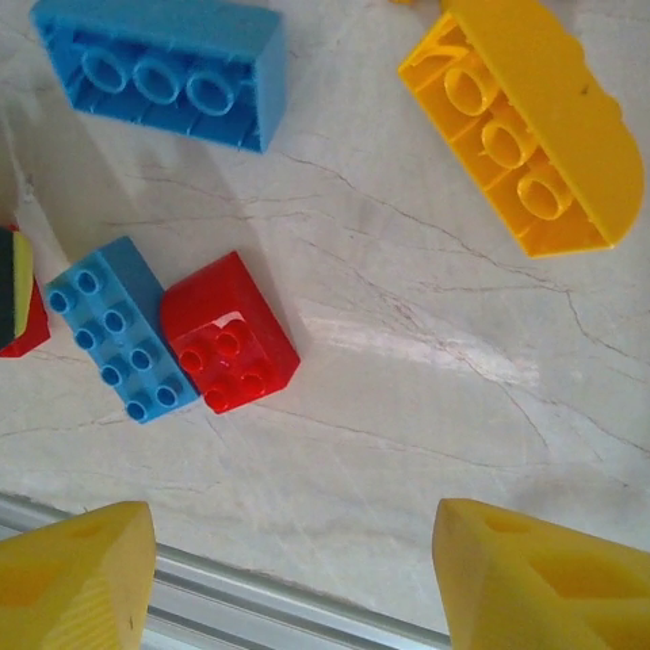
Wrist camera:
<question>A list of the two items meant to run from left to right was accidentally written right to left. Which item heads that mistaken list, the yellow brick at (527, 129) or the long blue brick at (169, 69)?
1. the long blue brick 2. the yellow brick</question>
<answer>2</answer>
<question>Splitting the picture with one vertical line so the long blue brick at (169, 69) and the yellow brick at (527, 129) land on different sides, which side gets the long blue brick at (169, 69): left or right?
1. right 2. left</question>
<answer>2</answer>
